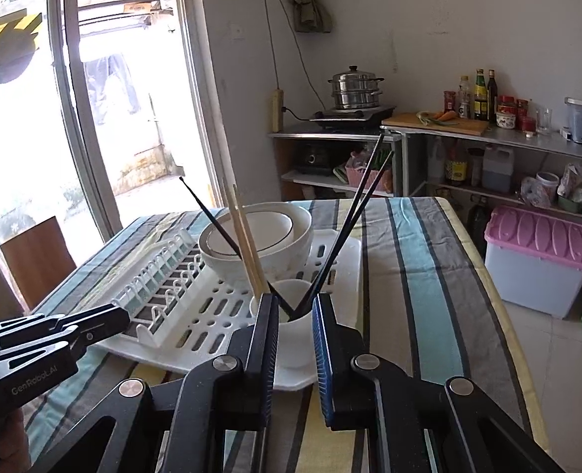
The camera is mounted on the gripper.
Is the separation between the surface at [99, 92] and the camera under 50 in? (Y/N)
N

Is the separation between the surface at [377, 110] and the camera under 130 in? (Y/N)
Y

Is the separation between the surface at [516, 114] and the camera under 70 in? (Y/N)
Y

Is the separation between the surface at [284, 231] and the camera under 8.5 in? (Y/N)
N

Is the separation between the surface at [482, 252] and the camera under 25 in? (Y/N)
N

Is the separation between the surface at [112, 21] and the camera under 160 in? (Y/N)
Y

